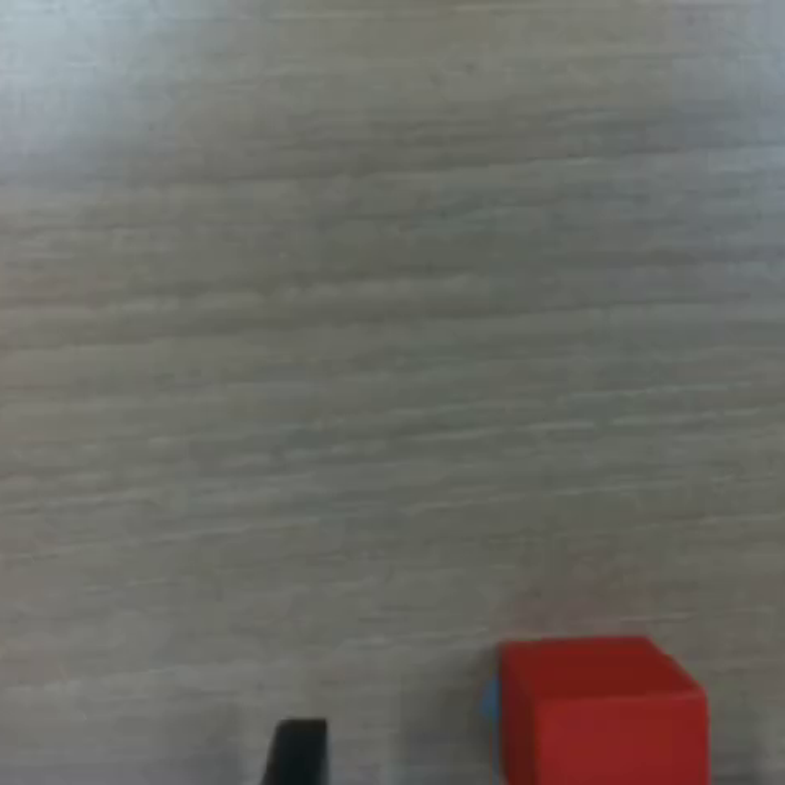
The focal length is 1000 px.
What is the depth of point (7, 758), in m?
0.164
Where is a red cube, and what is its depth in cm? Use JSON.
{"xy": [597, 710], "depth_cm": 14.5}
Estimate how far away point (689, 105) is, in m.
0.161
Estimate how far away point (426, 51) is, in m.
0.157
